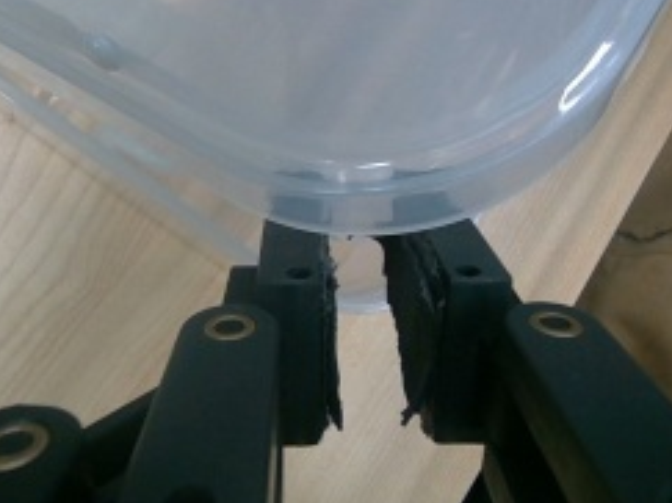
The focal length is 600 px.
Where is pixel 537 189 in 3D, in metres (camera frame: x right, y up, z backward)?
(0.095, 0.029, -0.286)

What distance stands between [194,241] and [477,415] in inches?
7.12

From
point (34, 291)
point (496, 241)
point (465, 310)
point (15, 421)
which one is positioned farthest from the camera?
point (496, 241)

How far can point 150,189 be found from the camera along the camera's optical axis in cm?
24.6

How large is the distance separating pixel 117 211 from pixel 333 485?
5.69 inches

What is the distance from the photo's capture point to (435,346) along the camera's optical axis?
0.283 feet

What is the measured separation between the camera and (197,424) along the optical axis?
0.060m

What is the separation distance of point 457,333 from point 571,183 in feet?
0.757

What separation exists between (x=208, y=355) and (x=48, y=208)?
0.196m

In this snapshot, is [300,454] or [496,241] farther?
[496,241]

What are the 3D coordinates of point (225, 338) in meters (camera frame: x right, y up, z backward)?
(-0.014, -0.011, -0.075)

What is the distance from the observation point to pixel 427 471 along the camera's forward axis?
261 mm

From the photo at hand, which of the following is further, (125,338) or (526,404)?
(125,338)

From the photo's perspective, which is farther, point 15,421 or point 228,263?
point 228,263

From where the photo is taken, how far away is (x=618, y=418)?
62 millimetres

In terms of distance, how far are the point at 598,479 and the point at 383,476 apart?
0.215 meters

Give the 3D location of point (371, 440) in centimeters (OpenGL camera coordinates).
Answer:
(1.5, -8.1, -25.7)

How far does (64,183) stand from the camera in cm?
23.9

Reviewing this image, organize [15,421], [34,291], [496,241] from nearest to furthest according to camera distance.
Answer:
[15,421] → [34,291] → [496,241]

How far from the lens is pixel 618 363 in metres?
0.071

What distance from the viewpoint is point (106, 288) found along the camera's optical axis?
239mm

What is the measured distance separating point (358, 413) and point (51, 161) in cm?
16.5

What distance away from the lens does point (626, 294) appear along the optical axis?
0.280 m
